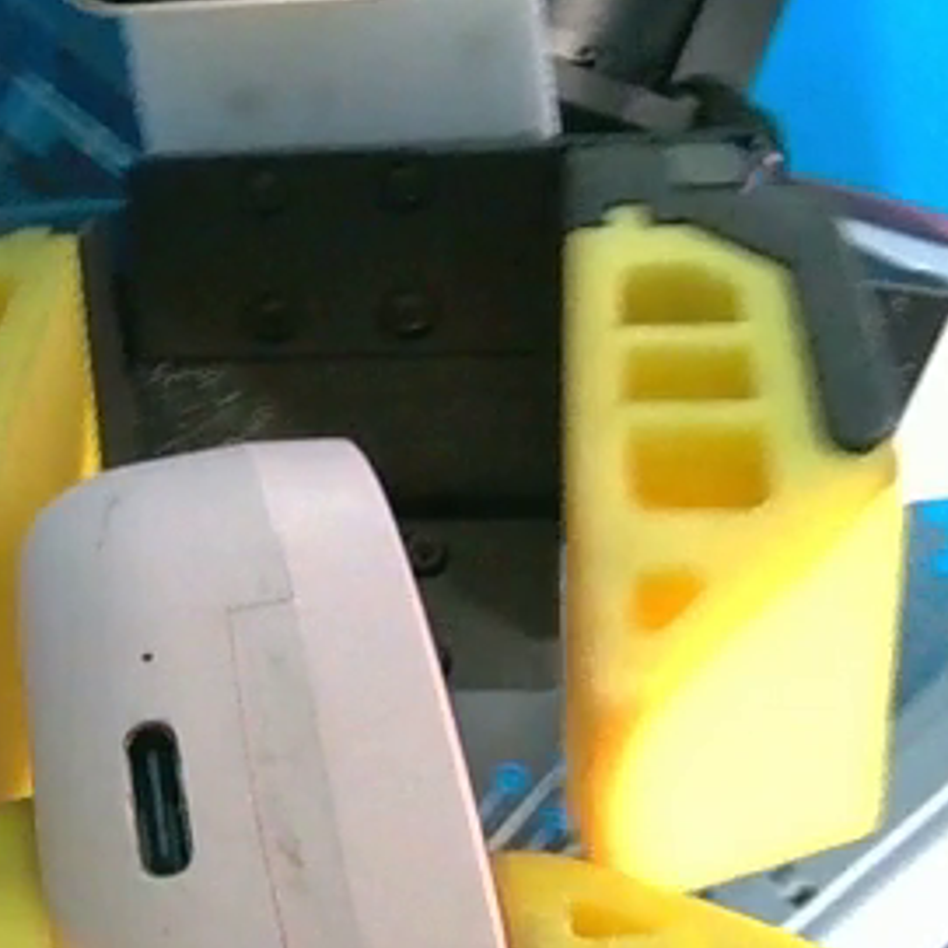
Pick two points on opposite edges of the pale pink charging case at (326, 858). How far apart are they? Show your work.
True size ≈ 2.4 cm
Endpoints: (45, 890), (480, 842)
Size in pixels = √((480 − 45)² + (890 − 842)²) = 438 px
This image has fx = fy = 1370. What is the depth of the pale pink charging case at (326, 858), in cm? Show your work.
Depth = focal length × true size / size in pixels = 1370 × 2.4 / 438 = 7.5 cm
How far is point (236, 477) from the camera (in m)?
0.088
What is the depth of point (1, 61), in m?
0.704
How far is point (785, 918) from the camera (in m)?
0.420
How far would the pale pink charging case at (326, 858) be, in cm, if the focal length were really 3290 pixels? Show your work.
Depth = focal length × true size / size in pixels = 3290 × 2.4 / 438 = 18.0 cm
